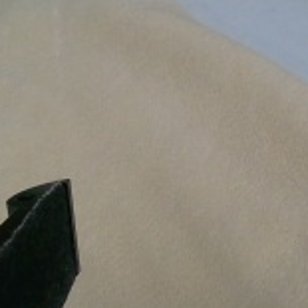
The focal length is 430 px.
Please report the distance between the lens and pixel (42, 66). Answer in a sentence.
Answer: The depth of pixel (42, 66) is 26.1 centimeters.
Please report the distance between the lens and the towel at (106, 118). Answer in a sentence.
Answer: The depth of the towel at (106, 118) is 23.3 centimeters.
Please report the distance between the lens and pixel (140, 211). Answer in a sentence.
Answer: The depth of pixel (140, 211) is 20.3 centimeters.
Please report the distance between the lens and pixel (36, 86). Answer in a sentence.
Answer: The depth of pixel (36, 86) is 25.1 centimeters.
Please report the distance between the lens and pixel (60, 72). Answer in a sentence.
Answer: The depth of pixel (60, 72) is 25.6 centimeters.
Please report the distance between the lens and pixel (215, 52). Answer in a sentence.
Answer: The depth of pixel (215, 52) is 23.0 centimeters.
